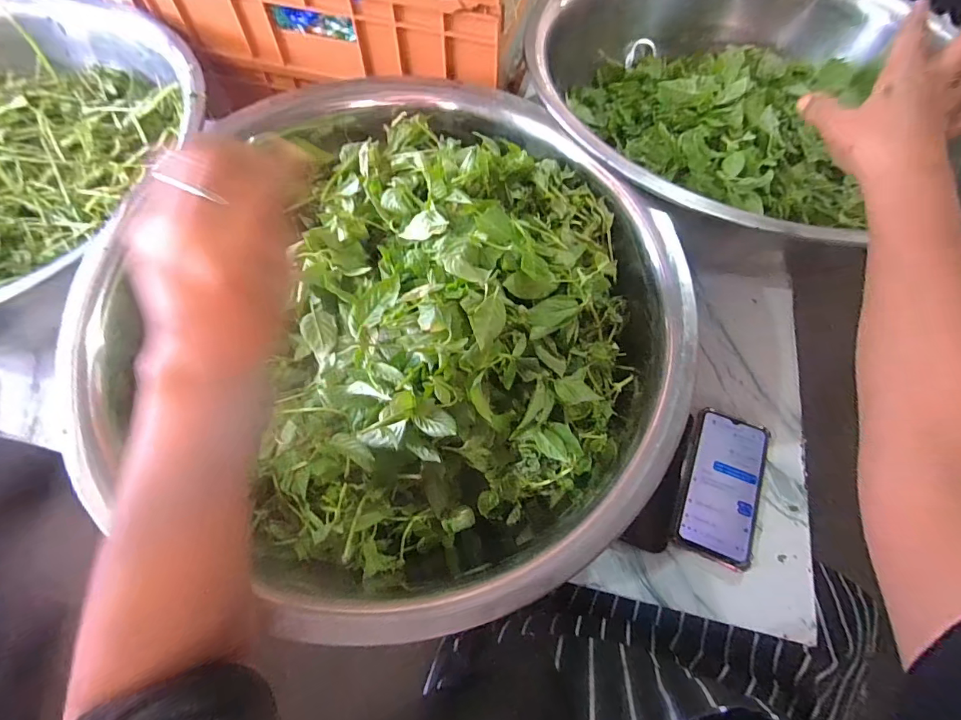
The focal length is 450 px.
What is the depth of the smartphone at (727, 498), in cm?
50.4
